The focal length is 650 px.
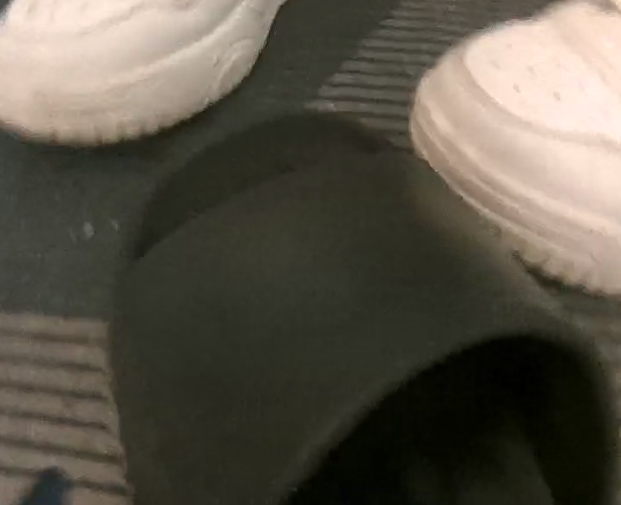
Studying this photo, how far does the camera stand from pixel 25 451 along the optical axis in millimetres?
180

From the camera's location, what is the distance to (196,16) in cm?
23.7

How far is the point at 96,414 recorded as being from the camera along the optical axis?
0.189 metres

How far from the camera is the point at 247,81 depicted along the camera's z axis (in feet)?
0.914

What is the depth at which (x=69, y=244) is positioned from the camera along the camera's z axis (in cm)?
22.6

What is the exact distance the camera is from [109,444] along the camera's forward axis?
184 mm

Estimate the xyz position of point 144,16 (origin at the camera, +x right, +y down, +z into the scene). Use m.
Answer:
(-0.058, -0.091, 0.226)

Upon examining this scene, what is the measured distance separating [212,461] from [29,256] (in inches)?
5.93

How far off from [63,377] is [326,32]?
0.202m

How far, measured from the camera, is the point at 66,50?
22.3 cm

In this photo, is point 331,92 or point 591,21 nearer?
point 591,21

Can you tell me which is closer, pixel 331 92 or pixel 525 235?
pixel 525 235

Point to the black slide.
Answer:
[341,364]

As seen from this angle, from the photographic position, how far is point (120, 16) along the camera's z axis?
22.4 centimetres

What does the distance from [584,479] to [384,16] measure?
0.243 meters

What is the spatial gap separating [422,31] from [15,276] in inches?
8.72

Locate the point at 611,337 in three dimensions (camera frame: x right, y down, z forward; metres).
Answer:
(0.109, 0.026, 0.210)
